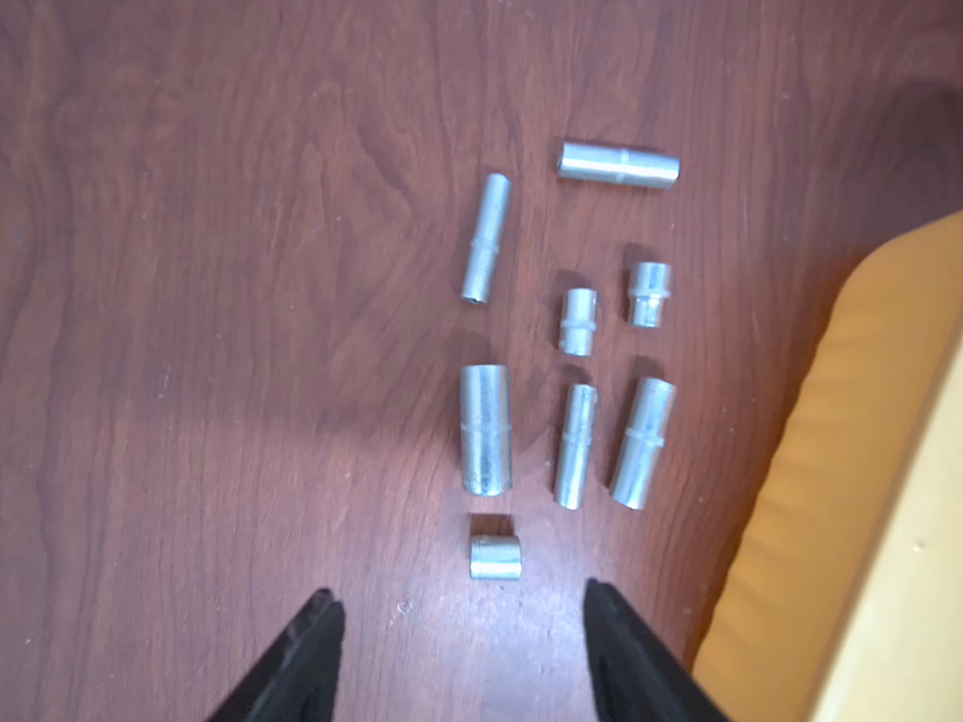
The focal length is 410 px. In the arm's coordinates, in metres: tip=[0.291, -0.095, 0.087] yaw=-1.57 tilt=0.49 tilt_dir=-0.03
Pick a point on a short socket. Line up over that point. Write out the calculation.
Short socket: at (495, 558)
Where the gripper would land: (466, 493)
Gap right in the image ≈ 0.011 m
Gap up in the image ≈ -0.020 m
Image right, in the arm's axes = (cos(yaw), sin(yaw)) = (cos(-1.57), sin(-1.57)) = (0.001, -1.000)
Image up, in the arm's axes = (-sin(yaw), cos(yaw)) = (1.000, 0.001)
Move = gap right × image right + gap up × image up = 0.011 × (0.001, -1.000) + (-0.020) × (1.000, 0.001) = (-0.020, -0.011) m
Target = tip + move = (0.291, -0.095) + (-0.020, -0.011) = (0.271, -0.106) m
Length of the move = √((-0.020)² + (-0.011)²) = 0.023 m
Already lined up (within 0.02 m)? 0.023 ≥ 0.02, so no
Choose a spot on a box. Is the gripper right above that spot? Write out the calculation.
Box: at (911, 477)
Where the gripper would land: (466, 493)
Gap right in the image ≈ 0.120 m
Gap up in the image ≈ 0.021 m
Image right, in the arm's axes = (cos(yaw), sin(yaw)) = (cos(-1.57), sin(-1.57)) = (0.001, -1.000)
Image up, in the arm's axes = (-sin(yaw), cos(yaw)) = (1.000, 0.001)
Move = gap right × image right + gap up × image up = 0.120 × (0.001, -1.000) + 0.021 × (1.000, 0.001) = (0.021, -0.120) m
Target = tip + move = (0.291, -0.095) + (0.021, -0.120) = (0.312, -0.215) m
Length of the move = √(0.021² + (-0.120)²) = 0.122 m
Lined up (within 0.02 m)? 0.122 ≥ 0.02, so no
